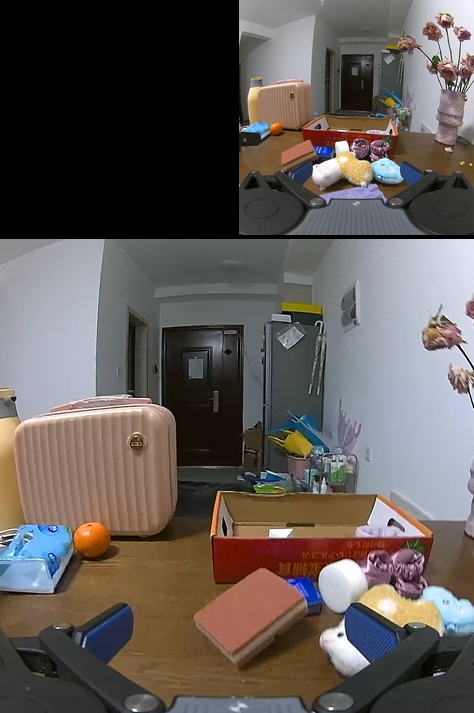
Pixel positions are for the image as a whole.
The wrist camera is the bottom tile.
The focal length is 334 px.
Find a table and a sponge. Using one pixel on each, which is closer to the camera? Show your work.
Table: at (152, 583), depth ≈ 45.2 cm
Sponge: at (253, 621), depth ≈ 31.3 cm
Comparison: 31.3 < 45.2
Answer: sponge
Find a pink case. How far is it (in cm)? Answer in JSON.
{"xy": [97, 481], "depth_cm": 54.1}
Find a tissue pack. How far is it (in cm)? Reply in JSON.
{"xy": [33, 559], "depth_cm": 38.8}
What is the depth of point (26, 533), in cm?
44.5
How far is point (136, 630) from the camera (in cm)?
35.4
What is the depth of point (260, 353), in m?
4.361
